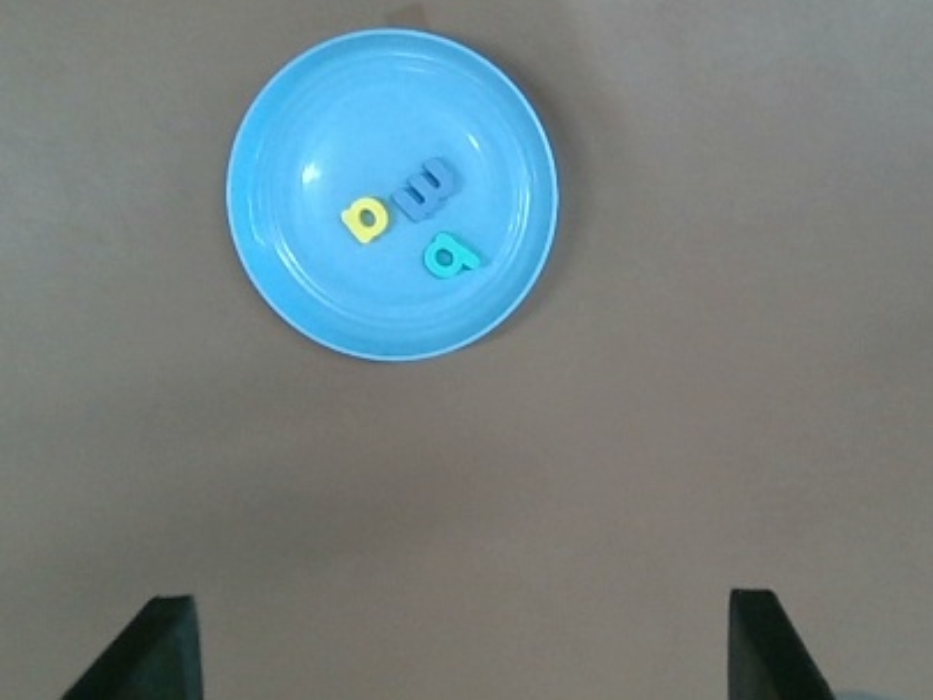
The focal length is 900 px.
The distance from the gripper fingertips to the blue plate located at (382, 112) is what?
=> Around 42 centimetres, I'd say.
